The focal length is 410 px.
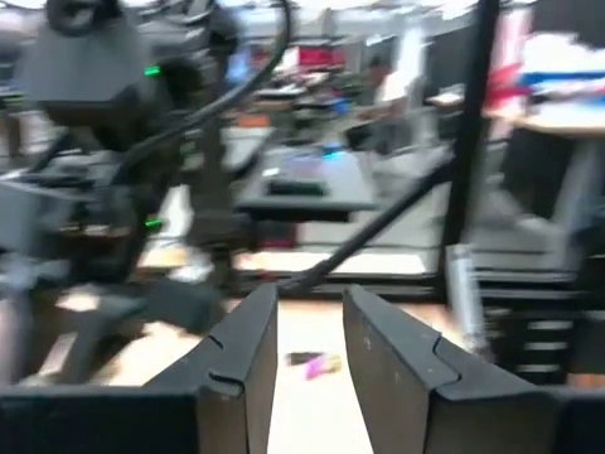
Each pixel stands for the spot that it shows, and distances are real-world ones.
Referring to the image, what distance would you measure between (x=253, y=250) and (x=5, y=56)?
392.8 cm

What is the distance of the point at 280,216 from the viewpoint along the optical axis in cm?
94.6

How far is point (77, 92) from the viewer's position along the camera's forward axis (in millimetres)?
188

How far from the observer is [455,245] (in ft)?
2.05

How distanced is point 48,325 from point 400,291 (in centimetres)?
53.6

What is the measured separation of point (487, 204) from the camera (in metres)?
3.54

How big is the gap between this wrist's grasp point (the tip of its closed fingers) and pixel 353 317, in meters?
0.02

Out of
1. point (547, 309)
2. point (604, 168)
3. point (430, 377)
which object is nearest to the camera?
point (430, 377)

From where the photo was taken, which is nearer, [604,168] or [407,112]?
[604,168]

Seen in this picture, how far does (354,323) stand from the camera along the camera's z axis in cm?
9.4

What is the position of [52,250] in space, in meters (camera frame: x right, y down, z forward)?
(-0.128, 0.012, 0.199)

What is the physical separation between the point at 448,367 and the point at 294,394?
442 millimetres

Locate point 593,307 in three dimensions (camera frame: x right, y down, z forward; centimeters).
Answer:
(45.2, 12.5, 66.3)

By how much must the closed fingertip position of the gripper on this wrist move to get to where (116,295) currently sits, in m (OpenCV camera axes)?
(-0.112, 0.020, 0.123)

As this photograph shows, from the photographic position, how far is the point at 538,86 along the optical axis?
207.5 cm

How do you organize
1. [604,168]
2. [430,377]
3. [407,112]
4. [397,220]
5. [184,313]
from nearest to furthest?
[430,377]
[184,313]
[397,220]
[604,168]
[407,112]

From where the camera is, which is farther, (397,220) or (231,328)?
(397,220)

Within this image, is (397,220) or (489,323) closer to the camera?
(397,220)

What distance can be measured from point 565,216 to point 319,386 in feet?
7.05

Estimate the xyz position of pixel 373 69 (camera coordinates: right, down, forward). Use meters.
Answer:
(0.646, -1.443, 3.808)

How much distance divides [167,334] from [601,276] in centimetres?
66.7

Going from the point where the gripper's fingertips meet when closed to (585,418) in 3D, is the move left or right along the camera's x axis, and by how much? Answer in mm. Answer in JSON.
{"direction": "right", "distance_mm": 22}

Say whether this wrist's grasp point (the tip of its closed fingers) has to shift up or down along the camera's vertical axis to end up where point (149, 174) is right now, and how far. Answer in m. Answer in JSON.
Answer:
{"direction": "up", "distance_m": 0.053}

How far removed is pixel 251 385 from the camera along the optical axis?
61 mm

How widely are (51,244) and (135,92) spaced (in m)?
0.09

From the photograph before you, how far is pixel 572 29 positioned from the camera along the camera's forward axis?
2.55 m

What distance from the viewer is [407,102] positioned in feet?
12.19
